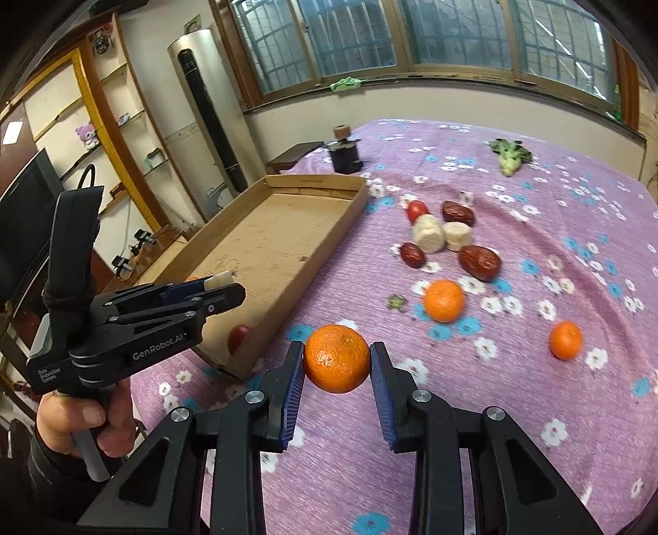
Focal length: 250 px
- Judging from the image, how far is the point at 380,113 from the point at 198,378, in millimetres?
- around 1534 mm
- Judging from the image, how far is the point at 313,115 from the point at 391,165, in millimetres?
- around 1408 mm
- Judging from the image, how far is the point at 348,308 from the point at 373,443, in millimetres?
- around 126 mm
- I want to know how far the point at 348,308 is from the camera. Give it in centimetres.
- around 24.0 cm
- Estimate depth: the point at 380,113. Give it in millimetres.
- around 1223 mm
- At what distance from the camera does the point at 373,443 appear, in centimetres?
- around 15.3 cm
